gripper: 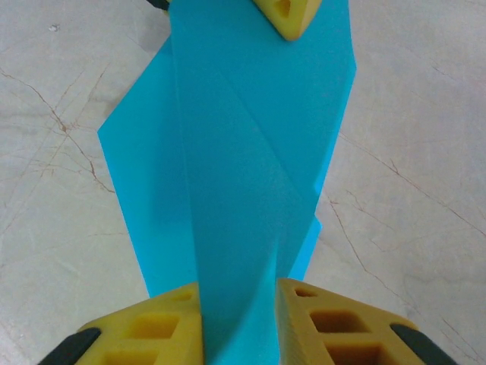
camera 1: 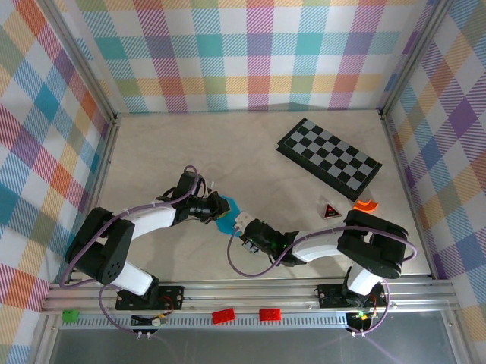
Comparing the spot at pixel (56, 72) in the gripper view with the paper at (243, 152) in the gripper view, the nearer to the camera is the paper at (243, 152) in the gripper view.
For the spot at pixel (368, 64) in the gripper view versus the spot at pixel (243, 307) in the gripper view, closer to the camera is the spot at pixel (243, 307) in the gripper view.
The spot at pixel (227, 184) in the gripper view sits 8 cm from the camera.
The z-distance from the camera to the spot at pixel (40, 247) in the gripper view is 10 cm.
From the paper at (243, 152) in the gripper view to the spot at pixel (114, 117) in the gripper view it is 7 cm.
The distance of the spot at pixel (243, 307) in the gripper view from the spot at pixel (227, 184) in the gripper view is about 3 cm.
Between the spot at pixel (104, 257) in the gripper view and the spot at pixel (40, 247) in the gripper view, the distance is 2 cm.
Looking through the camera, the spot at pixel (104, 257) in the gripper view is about 11 cm away.
